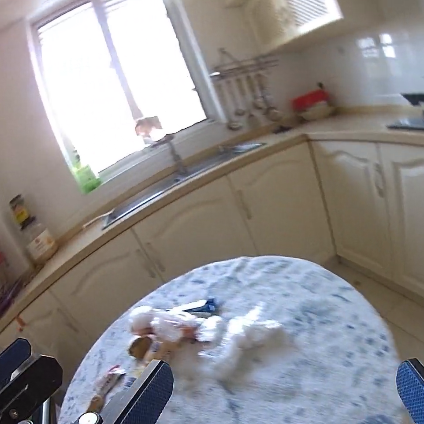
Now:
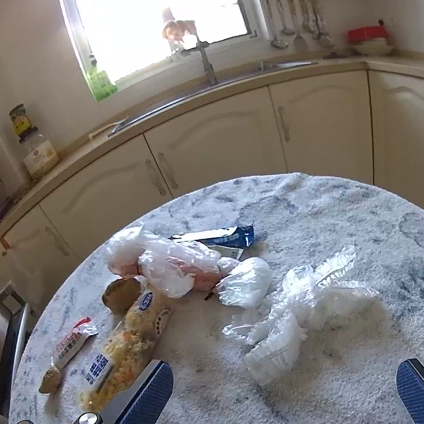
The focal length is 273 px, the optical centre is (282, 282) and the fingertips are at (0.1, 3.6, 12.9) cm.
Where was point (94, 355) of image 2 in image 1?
[124, 385]
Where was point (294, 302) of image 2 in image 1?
[234, 335]
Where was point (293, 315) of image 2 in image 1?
[233, 341]
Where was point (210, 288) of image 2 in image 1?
[193, 336]
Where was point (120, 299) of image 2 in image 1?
[140, 349]
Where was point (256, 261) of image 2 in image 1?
[216, 317]
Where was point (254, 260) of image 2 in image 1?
[215, 317]
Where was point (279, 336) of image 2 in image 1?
[227, 351]
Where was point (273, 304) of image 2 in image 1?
[223, 337]
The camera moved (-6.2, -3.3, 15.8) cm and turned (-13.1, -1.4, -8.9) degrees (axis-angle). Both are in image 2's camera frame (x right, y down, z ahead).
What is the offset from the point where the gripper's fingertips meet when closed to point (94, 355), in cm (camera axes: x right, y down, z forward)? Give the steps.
Match in image 1: (124, 385)
Lens distortion: too large to triangulate
Depth by eye ≈ 20.6 cm
Right of the camera ≈ -17.7 cm
Down from the camera ≈ 6.9 cm
Offset = (right, down, depth) - fingertips = (-17.7, 6.9, 20.6) - (0.1, 3.6, 12.9) = (-17.8, 3.3, 7.7) cm
Would closing now pinch that exact spot? no
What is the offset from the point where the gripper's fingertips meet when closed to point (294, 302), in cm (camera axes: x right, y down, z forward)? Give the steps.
Match in image 1: (234, 335)
Lens distortion: small
Without the rotation = (234, 335) rotated by (13.1, 1.4, 8.9) degrees = (239, 265)
Disparity in x = 239 - 294 = -55 px
Pixels from centre = 239 - 282 = -43 px
Depth = (focal length * move right - pixels from centre * move ahead) / disparity = (273 * (-6.2) - (-43) * 15.8) / (-55) = (-1692.6 - (-679.4)) / (-55) = -1013.2 / (-55) = 18.4 cm
Right of the camera = (x - centre x) * depth / focal length = (294 - 282) * 18.4 / 273 = 0.8 cm
Down from the camera = (y - centre y) * depth / focal length = (302 - 282) * 18.4 / 273 = 1.3 cm
Offset = (right, down, depth) - fingertips = (0.8, 1.3, 18.4) - (0.1, 3.6, 12.9) = (0.7, -2.3, 5.5) cm
Would closing now pinch that exact spot? no
